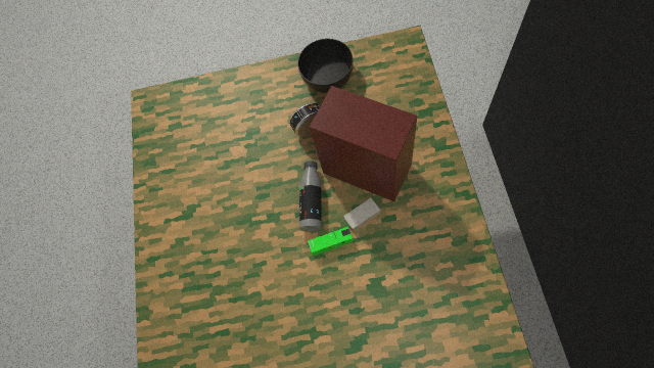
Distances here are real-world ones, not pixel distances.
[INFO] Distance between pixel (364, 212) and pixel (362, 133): 21.5 cm
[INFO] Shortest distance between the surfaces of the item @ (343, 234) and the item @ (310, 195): 1.7 cm
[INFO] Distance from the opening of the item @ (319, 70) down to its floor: 5.3 cm
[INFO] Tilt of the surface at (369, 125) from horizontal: 0 degrees
